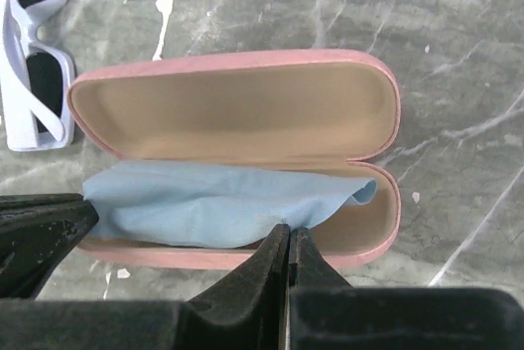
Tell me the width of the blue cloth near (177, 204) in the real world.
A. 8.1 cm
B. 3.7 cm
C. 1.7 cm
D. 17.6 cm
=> B
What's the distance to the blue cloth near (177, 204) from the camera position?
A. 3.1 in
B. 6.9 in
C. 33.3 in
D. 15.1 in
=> B
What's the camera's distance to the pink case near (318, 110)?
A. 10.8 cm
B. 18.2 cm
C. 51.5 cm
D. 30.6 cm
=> B
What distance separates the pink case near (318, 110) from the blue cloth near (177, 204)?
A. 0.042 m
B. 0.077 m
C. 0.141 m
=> B
